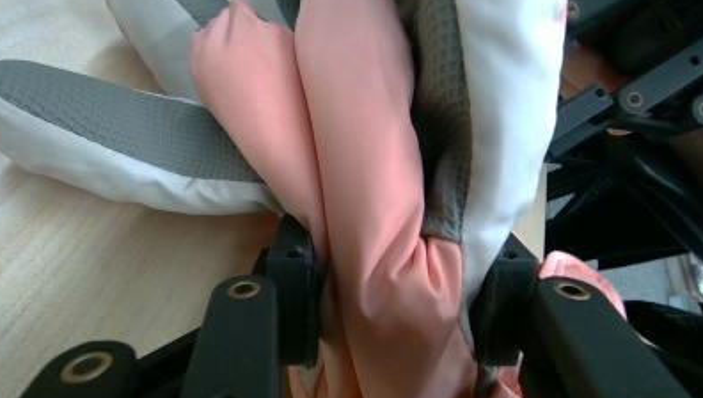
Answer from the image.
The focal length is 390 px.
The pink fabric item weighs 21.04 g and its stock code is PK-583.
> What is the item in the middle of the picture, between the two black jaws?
It looks like a fabric glove in pink, white and grey.
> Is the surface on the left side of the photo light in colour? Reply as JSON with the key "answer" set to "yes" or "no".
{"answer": "yes"}
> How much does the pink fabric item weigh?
The pink fabric item weighs 21.04 g.
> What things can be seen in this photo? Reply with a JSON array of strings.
["fabric glove", "black gripper jaws", "light wooden surface", "black mechanical parts"]
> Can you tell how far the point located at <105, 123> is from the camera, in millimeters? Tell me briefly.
Around 78 mm.
